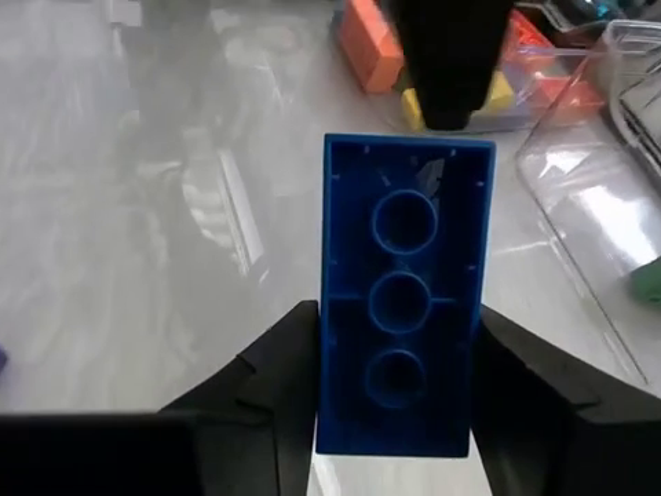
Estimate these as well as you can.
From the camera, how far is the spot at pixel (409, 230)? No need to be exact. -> around 9 cm
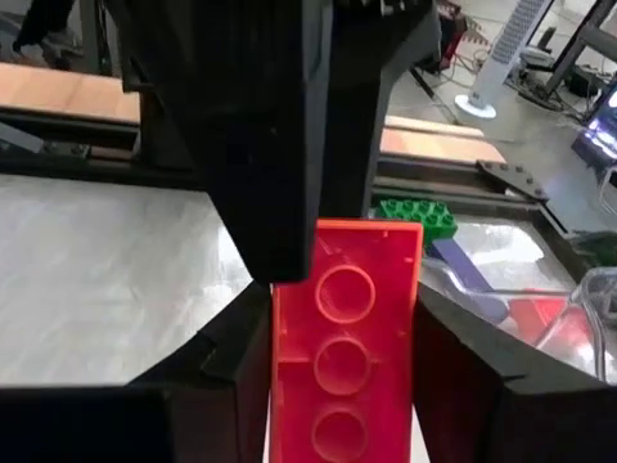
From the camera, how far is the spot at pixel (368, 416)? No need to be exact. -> around 9 cm
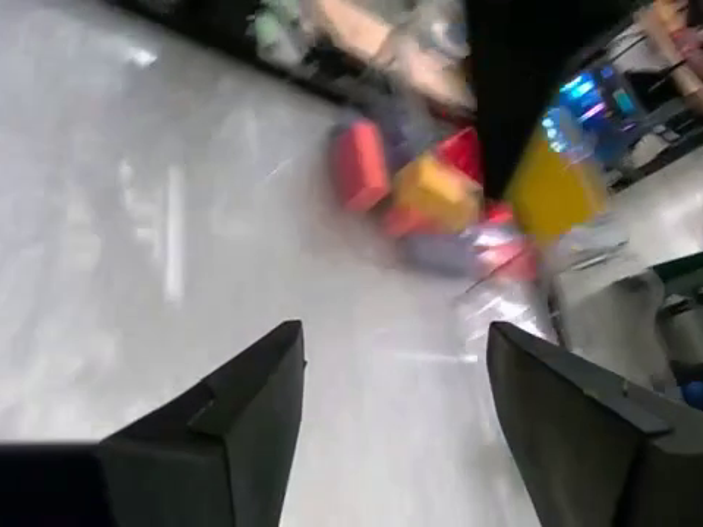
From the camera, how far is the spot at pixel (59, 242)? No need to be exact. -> around 24 cm
